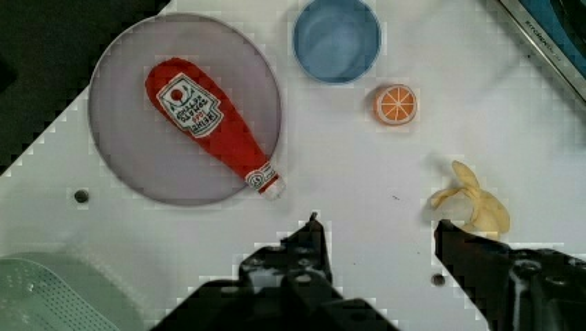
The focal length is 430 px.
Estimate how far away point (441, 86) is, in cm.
56.3
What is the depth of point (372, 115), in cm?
56.4
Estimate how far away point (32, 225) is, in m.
0.561
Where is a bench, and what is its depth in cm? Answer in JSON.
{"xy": [360, 179], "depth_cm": 56.2}
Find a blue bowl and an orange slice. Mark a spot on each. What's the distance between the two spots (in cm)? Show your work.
Blue bowl: pixel (336, 37), depth ≈ 54.5 cm
Orange slice: pixel (395, 104), depth ≈ 54.7 cm
Offset in the image plane ≈ 11.4 cm
Depth offset = 54.7 − 54.5 = 0.2 cm
Total distance = √(offset in the image plane² + depth offset²) = √(11.4² + 0.2²) = 11.4 cm
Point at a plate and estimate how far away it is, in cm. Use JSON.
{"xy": [130, 159], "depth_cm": 55.0}
